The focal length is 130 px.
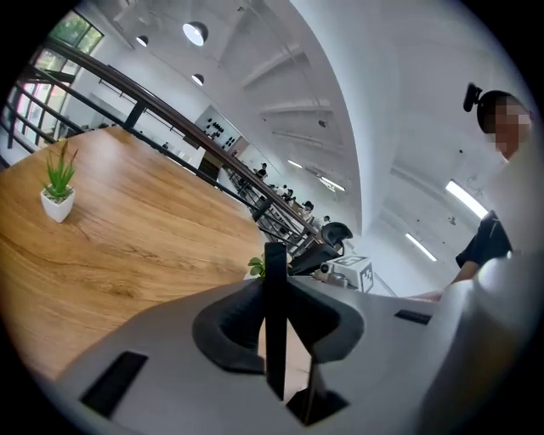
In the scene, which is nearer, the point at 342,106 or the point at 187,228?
the point at 187,228

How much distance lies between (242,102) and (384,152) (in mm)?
5145

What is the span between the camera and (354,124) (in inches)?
43.24

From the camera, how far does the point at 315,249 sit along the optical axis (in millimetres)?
657

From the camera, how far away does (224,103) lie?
384.2 centimetres

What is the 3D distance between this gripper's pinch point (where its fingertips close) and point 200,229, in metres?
0.370

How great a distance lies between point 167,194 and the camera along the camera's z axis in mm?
368

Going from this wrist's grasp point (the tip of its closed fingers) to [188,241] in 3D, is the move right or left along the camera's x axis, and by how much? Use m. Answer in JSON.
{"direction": "left", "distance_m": 0.237}

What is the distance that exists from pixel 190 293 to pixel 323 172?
19.050 feet

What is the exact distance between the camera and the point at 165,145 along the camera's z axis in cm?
332.7

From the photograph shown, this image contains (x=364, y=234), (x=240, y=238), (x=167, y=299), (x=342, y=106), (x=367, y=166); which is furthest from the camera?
(x=364, y=234)

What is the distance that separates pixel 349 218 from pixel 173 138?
23.464ft

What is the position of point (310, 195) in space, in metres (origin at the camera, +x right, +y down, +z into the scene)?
(1.632, -0.906, 5.341)

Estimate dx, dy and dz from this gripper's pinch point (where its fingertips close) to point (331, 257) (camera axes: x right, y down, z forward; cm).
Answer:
(36.6, 20.0, 63.9)

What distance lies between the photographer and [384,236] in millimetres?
3813

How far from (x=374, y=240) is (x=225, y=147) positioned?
7368mm

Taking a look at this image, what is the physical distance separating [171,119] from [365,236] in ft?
18.477

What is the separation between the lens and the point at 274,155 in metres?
5.598

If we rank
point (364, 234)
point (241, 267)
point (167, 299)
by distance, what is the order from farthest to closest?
point (364, 234) > point (241, 267) > point (167, 299)

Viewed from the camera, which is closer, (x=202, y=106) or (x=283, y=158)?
(x=202, y=106)

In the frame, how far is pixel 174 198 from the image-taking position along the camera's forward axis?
1.276 ft

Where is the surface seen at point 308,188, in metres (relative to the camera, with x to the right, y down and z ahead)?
(1.554, -1.260, 5.434)

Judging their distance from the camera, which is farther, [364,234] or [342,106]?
[364,234]

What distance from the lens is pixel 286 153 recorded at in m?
5.582

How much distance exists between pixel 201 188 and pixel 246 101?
219.81 inches

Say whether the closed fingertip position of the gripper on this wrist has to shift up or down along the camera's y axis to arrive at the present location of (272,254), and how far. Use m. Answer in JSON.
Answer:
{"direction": "up", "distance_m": 0.025}

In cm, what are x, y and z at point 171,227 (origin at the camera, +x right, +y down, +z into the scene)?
(-27.3, 2.8, 29.4)
